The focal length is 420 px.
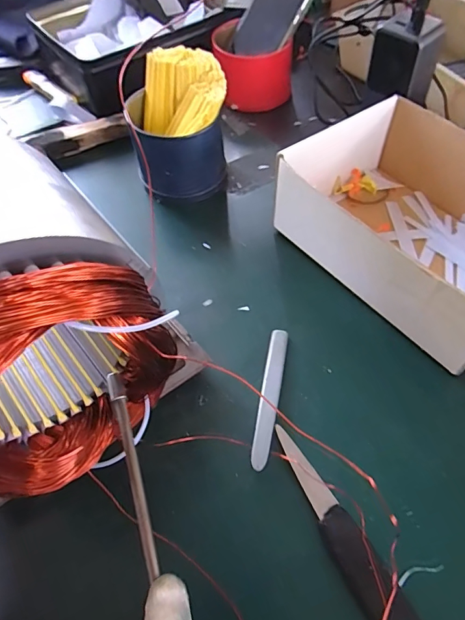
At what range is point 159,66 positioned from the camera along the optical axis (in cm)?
46.4

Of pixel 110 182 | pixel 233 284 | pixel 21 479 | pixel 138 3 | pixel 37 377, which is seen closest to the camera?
pixel 21 479

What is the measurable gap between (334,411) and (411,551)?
0.116 m

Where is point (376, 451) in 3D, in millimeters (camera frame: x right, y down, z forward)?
(114, 113, 312)

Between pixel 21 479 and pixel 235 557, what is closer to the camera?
pixel 21 479

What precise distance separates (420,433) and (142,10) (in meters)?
0.626

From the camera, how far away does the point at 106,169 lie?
538mm

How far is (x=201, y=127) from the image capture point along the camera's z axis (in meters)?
0.439

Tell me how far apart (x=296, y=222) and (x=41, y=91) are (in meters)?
0.420

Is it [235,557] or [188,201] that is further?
[188,201]

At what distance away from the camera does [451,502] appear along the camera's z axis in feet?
0.928

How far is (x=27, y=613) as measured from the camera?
391 millimetres

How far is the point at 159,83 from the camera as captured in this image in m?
0.471

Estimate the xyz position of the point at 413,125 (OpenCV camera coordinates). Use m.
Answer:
(0.192, -0.190, 0.461)

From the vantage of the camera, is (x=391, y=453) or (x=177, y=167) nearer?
(x=391, y=453)

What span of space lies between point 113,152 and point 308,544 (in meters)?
0.488

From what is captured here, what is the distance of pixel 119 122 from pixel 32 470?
452 millimetres

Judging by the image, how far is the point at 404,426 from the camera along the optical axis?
323 mm

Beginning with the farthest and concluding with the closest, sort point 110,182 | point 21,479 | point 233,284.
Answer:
point 110,182 > point 233,284 > point 21,479

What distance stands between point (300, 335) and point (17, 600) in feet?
1.267

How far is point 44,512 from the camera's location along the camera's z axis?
441 mm

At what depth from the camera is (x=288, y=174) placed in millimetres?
399

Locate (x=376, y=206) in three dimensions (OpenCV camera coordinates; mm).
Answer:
(161, -110, 476)
